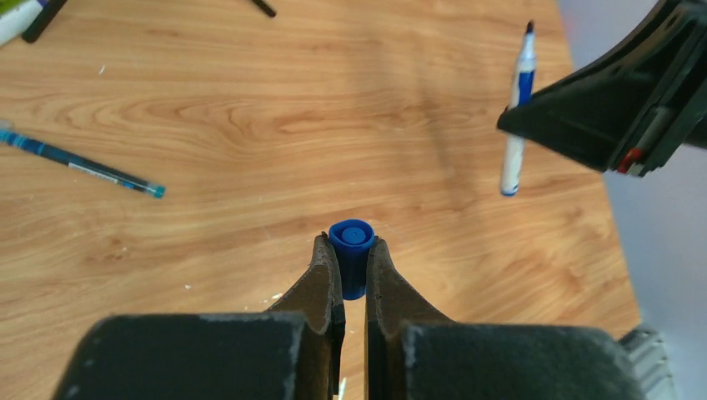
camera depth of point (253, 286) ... 294 millimetres
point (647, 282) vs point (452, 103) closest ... Point (452, 103)
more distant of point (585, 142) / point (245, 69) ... Point (245, 69)
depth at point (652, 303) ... 616 millimetres
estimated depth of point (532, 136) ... 266 millimetres
